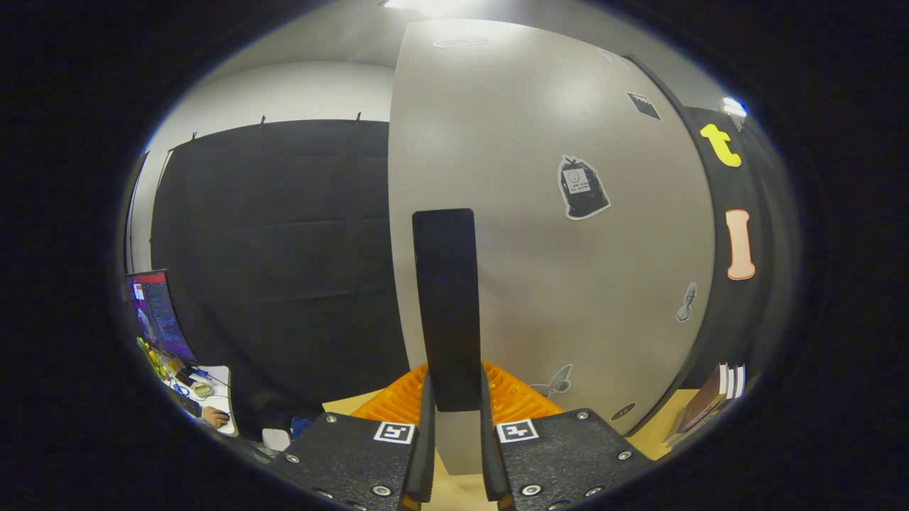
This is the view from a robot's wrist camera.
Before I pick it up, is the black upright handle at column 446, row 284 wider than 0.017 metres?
yes
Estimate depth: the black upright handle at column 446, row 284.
~116 millimetres
